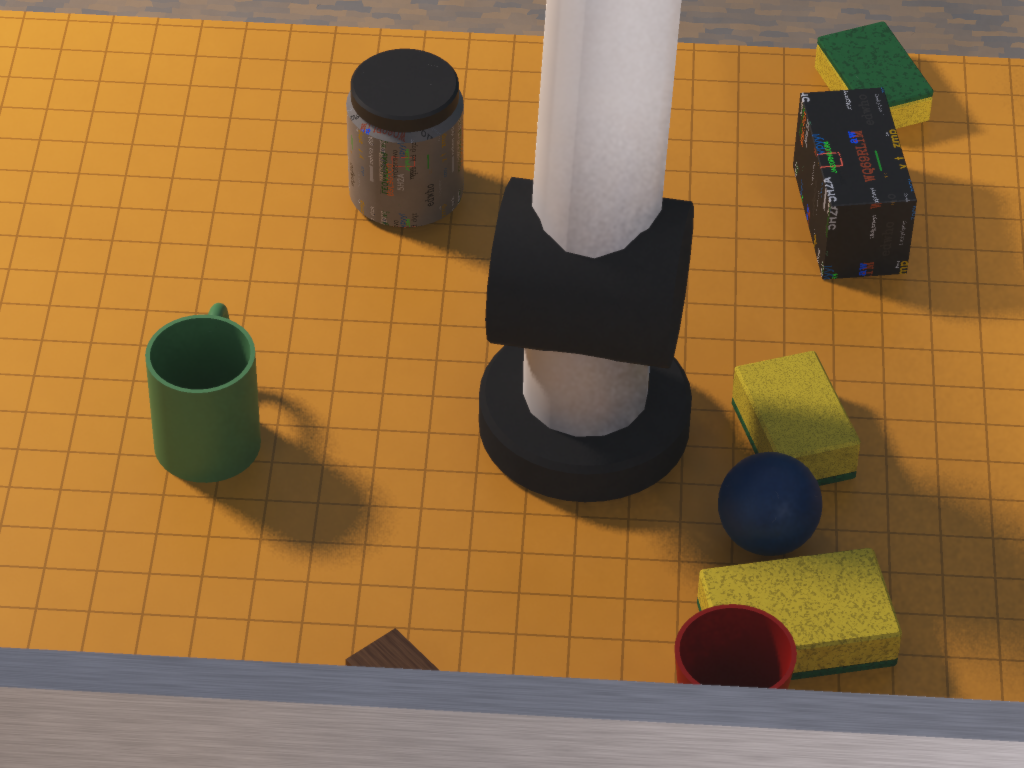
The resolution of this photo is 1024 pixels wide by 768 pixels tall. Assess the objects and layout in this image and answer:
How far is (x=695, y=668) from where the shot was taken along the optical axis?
1946mm

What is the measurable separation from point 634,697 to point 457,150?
1.03m

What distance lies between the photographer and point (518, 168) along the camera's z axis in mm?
2339

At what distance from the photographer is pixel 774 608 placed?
201.4 centimetres

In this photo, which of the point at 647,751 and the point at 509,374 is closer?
the point at 647,751

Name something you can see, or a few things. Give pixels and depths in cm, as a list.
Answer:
- jar (405, 138): 222.8 cm

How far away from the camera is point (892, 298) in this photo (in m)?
2.25

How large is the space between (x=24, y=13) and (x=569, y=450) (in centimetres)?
62.6

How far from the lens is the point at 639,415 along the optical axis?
83.57 inches

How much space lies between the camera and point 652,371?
84.67 inches

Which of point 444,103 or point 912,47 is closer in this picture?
point 444,103

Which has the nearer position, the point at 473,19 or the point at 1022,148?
the point at 1022,148

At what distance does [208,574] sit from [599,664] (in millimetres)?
258

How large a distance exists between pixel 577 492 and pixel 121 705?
84.3cm

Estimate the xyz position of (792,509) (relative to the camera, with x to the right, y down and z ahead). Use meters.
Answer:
(0.177, 0.079, 2.041)

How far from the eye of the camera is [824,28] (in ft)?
11.11

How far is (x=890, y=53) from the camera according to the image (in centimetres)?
238.6

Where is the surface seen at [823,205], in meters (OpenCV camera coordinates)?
(0.215, -0.123, 2.238)
